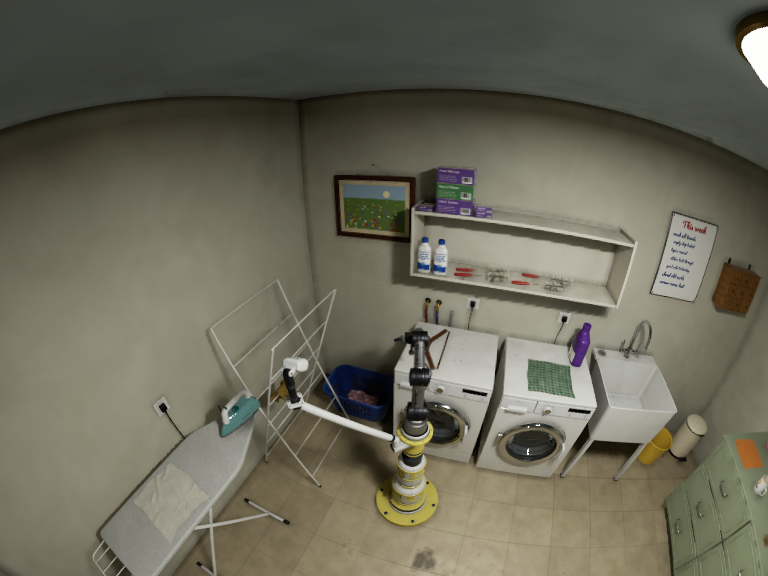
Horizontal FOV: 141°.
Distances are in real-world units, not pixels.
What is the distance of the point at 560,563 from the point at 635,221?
7.273ft

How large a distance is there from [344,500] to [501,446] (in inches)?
44.22

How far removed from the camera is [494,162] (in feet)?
5.401

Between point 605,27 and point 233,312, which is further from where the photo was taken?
point 233,312

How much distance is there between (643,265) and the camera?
1527 mm

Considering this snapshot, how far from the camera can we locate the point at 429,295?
2.195m

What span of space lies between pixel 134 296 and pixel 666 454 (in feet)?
12.952

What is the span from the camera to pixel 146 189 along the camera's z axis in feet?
3.359

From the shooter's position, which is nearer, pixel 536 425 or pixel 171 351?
pixel 171 351

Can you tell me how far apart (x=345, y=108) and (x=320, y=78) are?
1.954 feet

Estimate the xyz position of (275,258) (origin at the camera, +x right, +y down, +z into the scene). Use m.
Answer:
(-0.730, -0.198, 2.010)

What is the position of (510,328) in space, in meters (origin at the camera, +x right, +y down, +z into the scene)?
(0.896, 0.287, 2.079)

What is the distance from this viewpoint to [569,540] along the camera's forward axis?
4.389 feet

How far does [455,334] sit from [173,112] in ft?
7.014

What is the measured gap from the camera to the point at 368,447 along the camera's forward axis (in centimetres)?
221.8

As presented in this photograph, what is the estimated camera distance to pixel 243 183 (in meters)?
1.594

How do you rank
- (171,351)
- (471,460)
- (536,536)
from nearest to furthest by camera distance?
(171,351) → (536,536) → (471,460)

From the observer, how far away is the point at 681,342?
1.579 meters

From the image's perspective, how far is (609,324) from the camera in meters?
1.779

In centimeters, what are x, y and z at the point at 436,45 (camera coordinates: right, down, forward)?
(16.1, -74.4, 74.8)

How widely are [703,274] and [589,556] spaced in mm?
2040

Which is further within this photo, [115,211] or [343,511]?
[343,511]

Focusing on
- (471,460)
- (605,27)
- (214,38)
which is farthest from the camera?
(471,460)
